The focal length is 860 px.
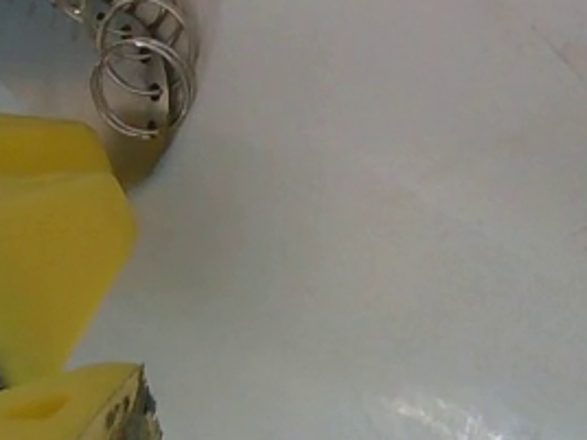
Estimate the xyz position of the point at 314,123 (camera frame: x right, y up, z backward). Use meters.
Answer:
(0.004, 0.020, -0.173)

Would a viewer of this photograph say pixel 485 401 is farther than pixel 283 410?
No

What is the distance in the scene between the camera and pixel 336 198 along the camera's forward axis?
171mm

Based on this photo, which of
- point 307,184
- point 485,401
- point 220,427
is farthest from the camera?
point 220,427

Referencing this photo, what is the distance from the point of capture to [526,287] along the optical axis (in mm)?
146

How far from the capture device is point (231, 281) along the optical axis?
7.53 inches

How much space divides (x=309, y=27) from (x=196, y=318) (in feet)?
0.232

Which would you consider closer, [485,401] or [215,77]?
[485,401]

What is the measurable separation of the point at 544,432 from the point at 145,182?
0.354 feet

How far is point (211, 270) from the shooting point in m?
0.195

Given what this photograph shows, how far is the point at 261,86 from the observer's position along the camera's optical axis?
18.2cm

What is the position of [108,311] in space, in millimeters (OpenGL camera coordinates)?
(-44, -22, -220)

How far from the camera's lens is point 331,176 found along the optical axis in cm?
17.1

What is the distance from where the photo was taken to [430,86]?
155 mm

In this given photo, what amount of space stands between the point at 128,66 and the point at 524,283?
10.9 centimetres

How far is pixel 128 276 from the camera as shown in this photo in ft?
0.702

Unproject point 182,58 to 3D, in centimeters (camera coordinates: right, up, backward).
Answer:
(-2.5, 3.7, -19.4)

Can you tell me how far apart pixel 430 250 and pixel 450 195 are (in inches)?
0.43

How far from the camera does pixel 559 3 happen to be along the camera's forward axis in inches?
5.39

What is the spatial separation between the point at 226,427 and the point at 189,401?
0.012 m

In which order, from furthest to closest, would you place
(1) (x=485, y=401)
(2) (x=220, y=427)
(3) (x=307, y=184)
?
(2) (x=220, y=427) > (3) (x=307, y=184) > (1) (x=485, y=401)

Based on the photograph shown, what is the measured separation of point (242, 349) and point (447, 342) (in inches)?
2.02

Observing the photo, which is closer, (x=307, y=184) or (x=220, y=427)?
(x=307, y=184)
